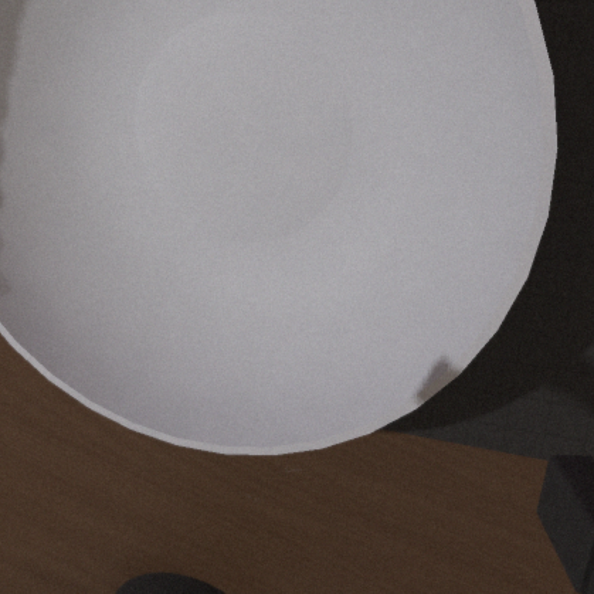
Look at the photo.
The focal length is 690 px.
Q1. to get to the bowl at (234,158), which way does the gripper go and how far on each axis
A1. Right: 0.0 cm, up: 1.0 cm, forward: 14.9 cm.

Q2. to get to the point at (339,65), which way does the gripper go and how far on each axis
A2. Right: 3.4 cm, up: 4.2 cm, forward: 14.0 cm.

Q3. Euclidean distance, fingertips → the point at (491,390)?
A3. 16.7 cm.

